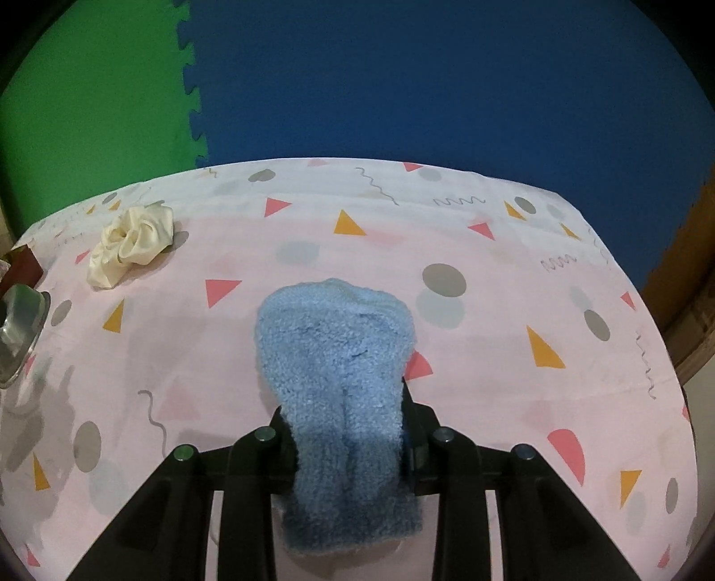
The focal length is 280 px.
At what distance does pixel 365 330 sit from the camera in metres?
0.107

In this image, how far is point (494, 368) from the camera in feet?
0.441

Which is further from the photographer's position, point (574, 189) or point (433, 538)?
point (574, 189)

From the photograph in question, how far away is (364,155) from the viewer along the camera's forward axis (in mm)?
310

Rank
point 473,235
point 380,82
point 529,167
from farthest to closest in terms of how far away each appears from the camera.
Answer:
point 529,167
point 380,82
point 473,235

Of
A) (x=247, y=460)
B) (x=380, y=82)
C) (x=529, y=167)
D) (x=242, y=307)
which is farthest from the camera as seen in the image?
(x=529, y=167)

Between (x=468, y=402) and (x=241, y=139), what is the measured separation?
0.382m

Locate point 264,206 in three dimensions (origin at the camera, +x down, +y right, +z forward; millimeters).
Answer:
(-93, -82, 231)

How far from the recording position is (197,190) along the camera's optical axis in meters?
0.261

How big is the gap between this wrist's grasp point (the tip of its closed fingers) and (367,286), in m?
0.065

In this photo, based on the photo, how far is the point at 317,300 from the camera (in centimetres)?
11.2

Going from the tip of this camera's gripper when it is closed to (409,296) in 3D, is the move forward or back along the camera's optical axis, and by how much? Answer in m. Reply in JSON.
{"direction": "forward", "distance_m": 0.038}

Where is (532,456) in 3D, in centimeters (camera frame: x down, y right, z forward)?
(4.4, 5.4, 6.0)

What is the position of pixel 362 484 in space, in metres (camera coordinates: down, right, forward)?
(0.053, 0.003, 0.070)

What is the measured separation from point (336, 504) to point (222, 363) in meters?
0.097

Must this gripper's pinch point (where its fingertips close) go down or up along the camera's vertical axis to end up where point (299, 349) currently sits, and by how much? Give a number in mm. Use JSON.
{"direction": "up", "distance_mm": 22}

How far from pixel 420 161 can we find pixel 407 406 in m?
0.321

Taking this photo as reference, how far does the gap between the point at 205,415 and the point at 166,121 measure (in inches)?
15.93

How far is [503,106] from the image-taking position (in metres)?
0.238

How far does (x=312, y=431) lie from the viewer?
77 mm

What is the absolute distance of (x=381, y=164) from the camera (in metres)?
0.297

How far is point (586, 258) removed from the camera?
220mm

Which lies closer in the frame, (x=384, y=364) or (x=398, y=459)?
(x=398, y=459)

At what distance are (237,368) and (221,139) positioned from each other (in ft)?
1.086

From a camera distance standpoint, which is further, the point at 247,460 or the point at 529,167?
the point at 529,167

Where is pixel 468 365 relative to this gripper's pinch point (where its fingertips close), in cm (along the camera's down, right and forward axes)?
(-0.6, 6.1, 0.7)

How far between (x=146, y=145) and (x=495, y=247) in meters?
0.486
